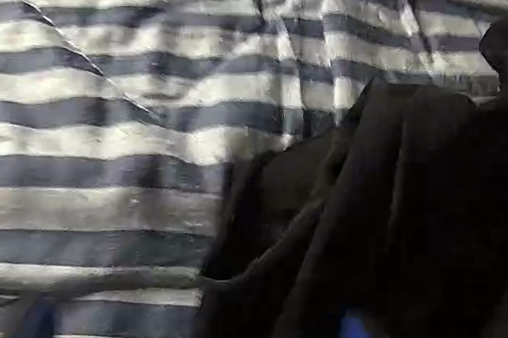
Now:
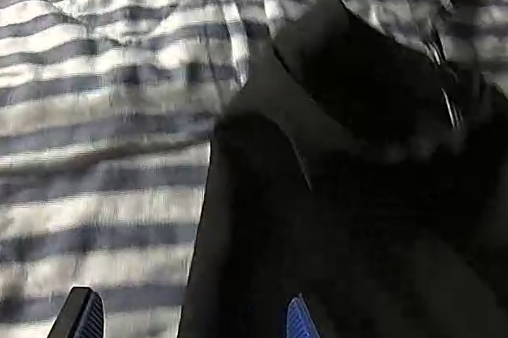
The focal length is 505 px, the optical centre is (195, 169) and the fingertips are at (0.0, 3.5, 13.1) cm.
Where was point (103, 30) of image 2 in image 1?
[119, 84]
